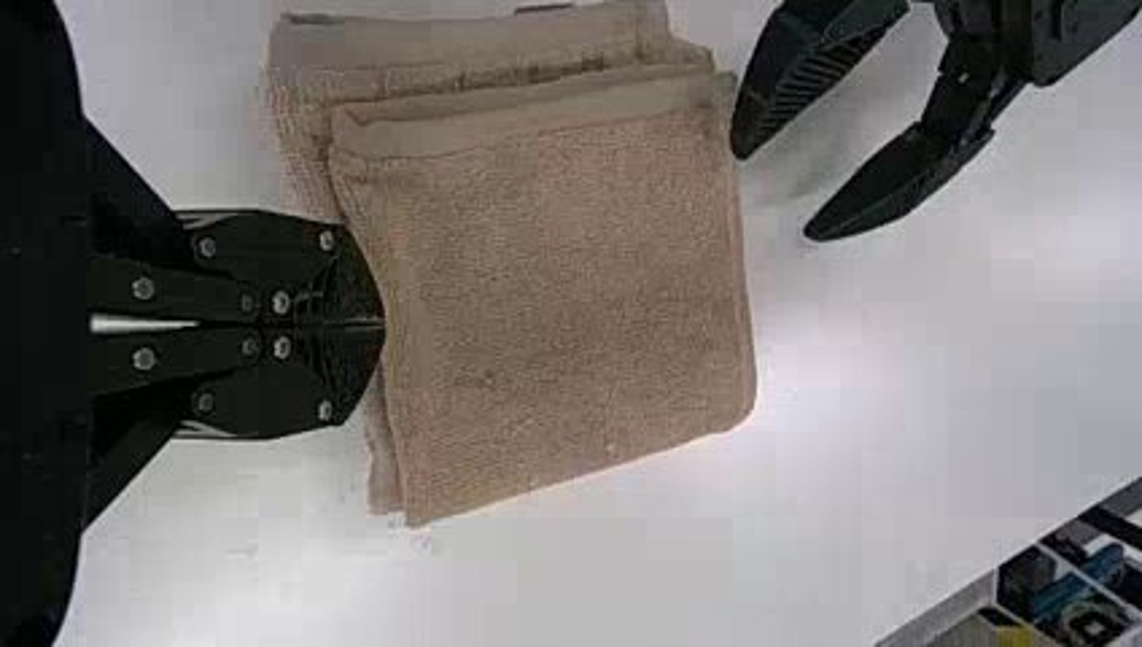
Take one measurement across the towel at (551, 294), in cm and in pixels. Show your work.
Actual size ≈ 16.9 cm
Edges: (525, 86), (575, 477)
Size in the image = √((575 − 525)² + (477 − 86)²) = 394 px
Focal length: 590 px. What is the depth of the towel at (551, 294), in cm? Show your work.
Distance from the camera = focal length × actual size / size in the image = 590 × 16.9 / 394 = 25.3 cm
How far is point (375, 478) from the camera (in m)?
0.245
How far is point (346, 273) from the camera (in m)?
0.179
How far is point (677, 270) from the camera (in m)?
0.271
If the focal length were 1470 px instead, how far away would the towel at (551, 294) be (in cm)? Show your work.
Distance from the camera = focal length × actual size / size in the image = 1470 × 16.9 / 394 = 63.1 cm
